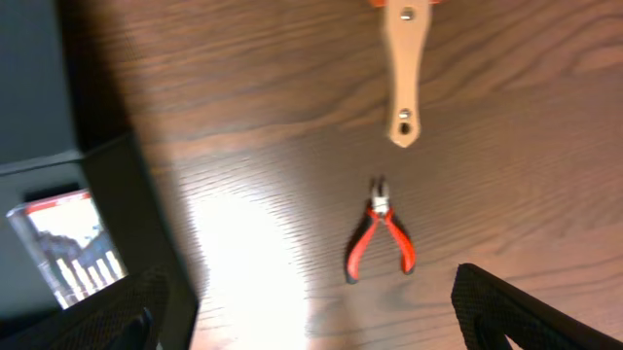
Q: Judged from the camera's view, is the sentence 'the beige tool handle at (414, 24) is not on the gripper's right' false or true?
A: false
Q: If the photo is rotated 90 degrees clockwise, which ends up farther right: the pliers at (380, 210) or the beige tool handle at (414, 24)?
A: the beige tool handle
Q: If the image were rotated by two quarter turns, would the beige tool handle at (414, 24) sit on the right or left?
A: left
